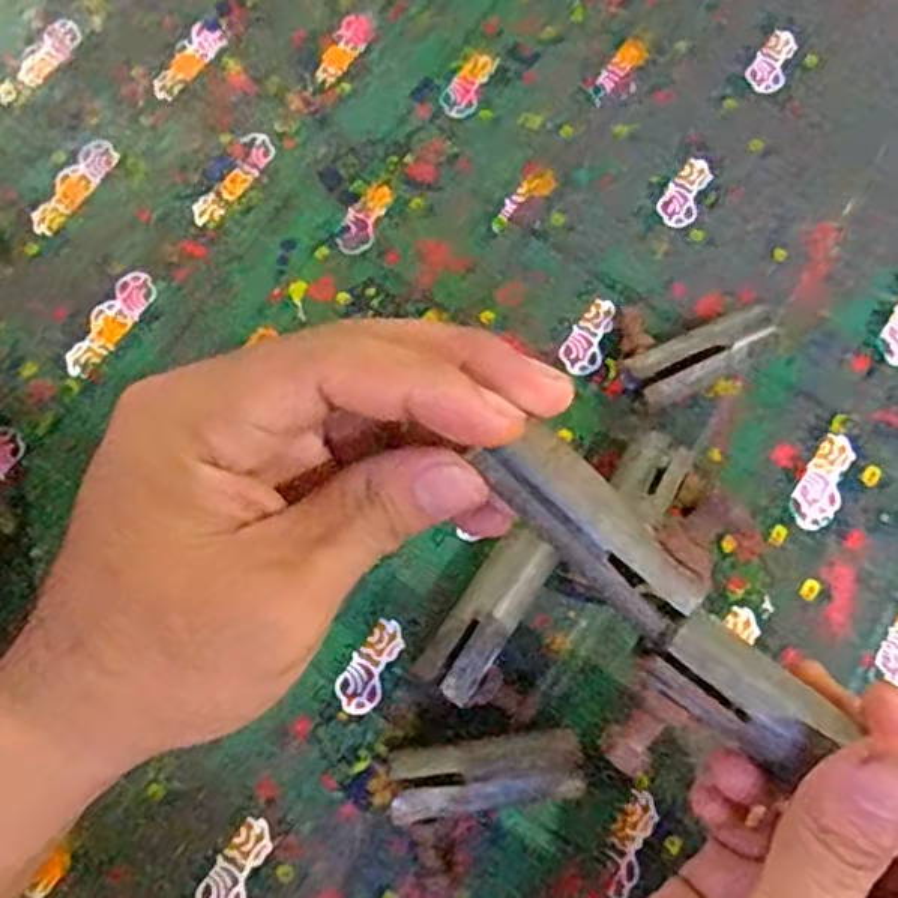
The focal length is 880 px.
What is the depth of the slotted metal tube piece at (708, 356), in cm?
33.4
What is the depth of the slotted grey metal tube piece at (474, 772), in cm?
29.0
